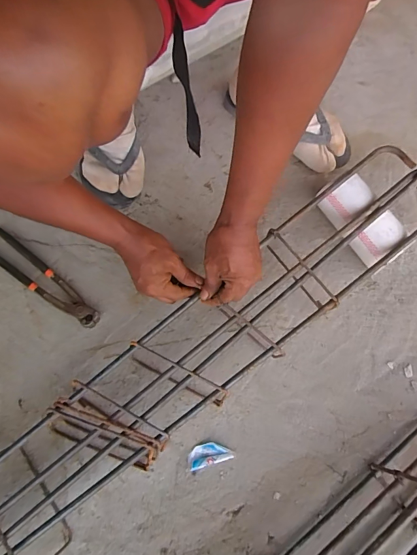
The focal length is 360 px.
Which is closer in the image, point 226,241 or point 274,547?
point 226,241

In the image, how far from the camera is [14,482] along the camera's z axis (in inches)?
19.15

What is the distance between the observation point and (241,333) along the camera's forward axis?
49.0 centimetres

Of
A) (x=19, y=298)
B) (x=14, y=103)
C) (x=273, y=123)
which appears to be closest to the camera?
(x=14, y=103)

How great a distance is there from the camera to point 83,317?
0.535 metres

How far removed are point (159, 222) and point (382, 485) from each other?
1.635 feet

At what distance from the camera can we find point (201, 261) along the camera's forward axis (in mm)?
592

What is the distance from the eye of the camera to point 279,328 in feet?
1.838

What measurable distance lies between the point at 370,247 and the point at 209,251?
0.262 meters

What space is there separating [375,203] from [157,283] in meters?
0.342

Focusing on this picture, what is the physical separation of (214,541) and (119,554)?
0.398 ft

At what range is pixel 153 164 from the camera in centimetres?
64.2

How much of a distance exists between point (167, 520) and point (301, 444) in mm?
204

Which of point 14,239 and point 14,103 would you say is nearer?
point 14,103

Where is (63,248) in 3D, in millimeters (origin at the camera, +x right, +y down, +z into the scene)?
(-233, -47, 587)

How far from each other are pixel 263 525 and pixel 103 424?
0.815 ft

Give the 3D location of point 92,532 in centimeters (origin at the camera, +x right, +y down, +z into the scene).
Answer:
(-15.0, 33.0, 47.2)

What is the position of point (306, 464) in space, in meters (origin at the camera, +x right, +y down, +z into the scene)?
(0.135, 0.257, 0.501)

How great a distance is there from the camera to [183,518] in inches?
18.81

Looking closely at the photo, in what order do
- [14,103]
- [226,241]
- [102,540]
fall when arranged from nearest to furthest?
[14,103] → [226,241] → [102,540]

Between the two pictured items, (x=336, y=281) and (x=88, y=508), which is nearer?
(x=88, y=508)

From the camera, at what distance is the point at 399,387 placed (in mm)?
538

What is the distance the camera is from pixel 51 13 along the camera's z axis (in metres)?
0.184
